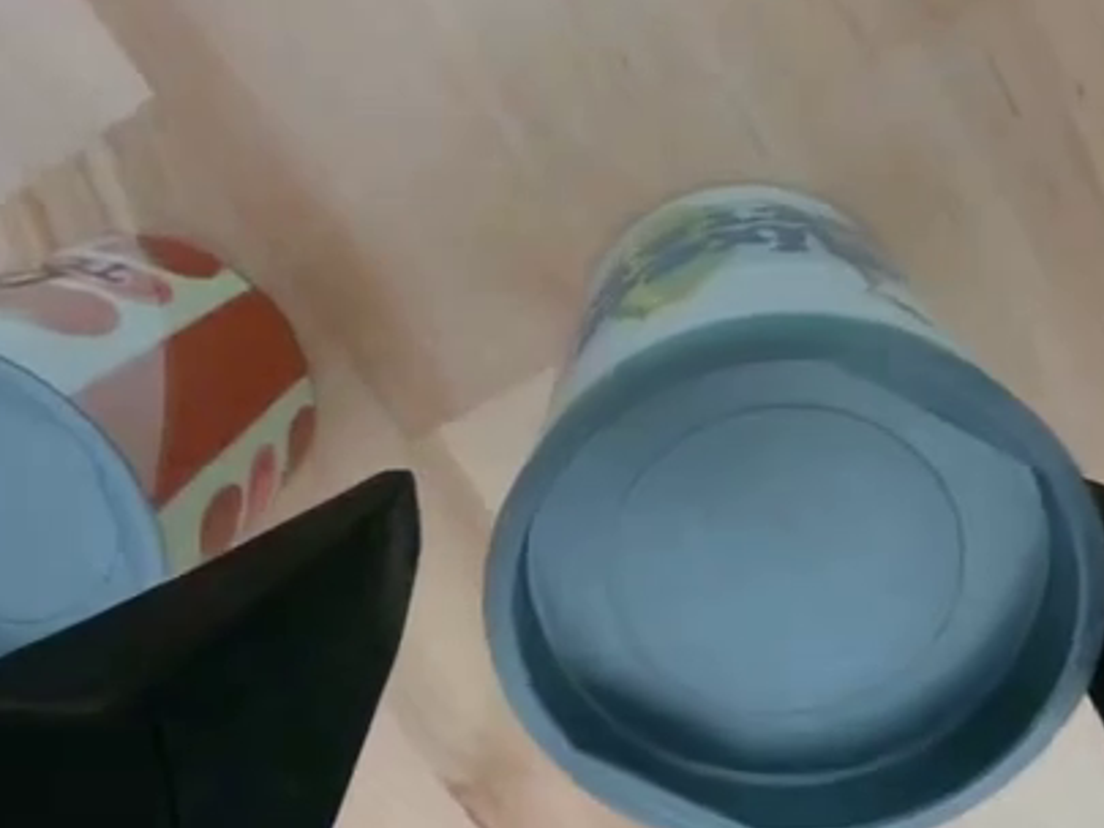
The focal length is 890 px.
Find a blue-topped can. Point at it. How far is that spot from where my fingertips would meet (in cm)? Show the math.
Where the fingertips would meet: pixel (742, 504), depth ≈ 10.9 cm
Blue-topped can: pixel (791, 573), depth ≈ 9.6 cm
Ahead = object depth − fingertip depth = 9.6 − 10.9 = -1.3 cm
Right of the fingertips ≈ 0.4 cm
Down from the fingertips ≈ 0.5 cm
Distance = √(ahead² + right² + down²) = √((-1.3)² + 0.4² + 0.5²) = 1.4 cm
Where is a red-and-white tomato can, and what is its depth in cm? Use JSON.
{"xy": [17, 467], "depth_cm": 12.3}
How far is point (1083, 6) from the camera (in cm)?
14.8
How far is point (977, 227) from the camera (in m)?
0.161
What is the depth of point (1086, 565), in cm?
8.8
